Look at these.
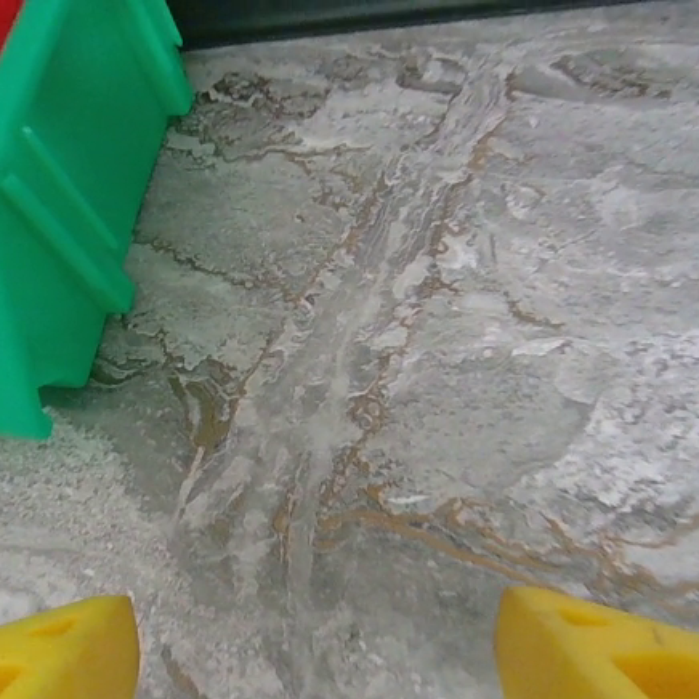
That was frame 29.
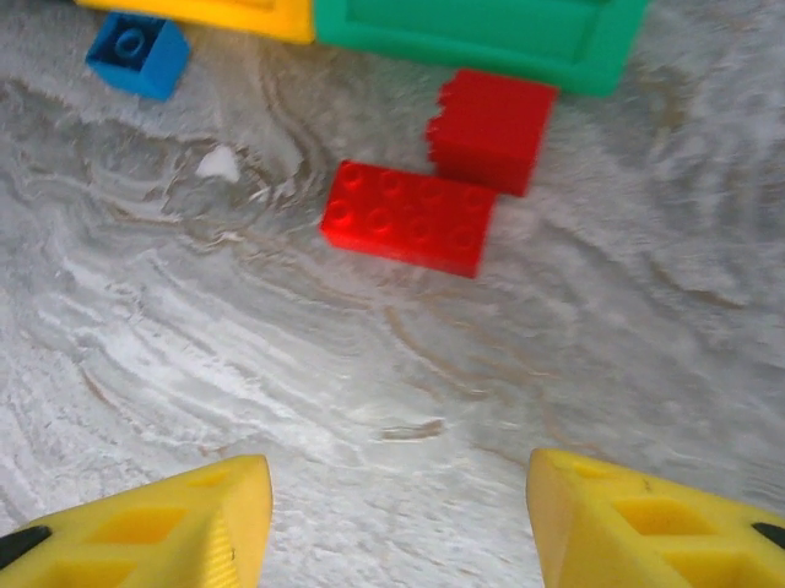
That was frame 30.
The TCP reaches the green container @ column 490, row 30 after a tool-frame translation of one inch right, three inches up and five inches forward.
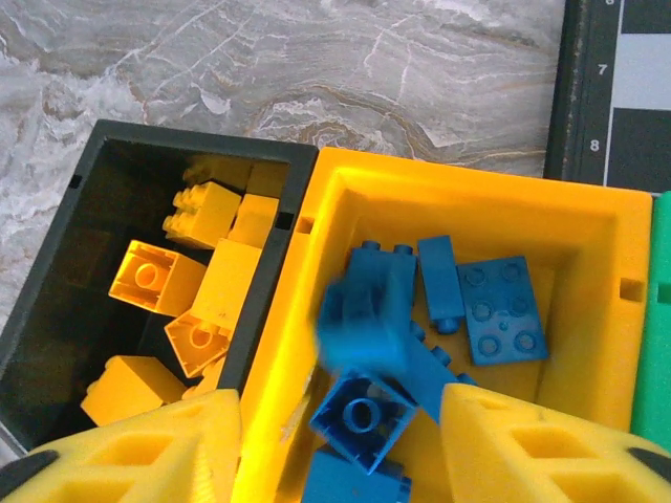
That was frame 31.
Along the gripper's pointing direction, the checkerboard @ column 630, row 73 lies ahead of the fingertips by five inches.
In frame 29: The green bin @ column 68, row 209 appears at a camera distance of seven inches.
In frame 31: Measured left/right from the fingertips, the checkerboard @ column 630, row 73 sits five inches right.
